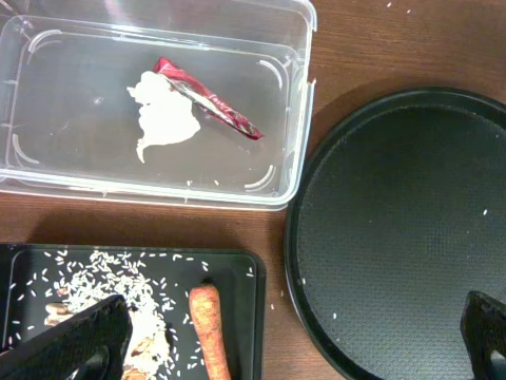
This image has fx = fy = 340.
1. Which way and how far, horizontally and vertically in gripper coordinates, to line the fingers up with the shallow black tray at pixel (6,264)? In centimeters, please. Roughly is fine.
29 left, 14 down
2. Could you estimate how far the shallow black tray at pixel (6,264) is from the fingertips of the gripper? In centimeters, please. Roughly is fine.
38
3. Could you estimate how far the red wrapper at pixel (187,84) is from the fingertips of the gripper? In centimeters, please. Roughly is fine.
32
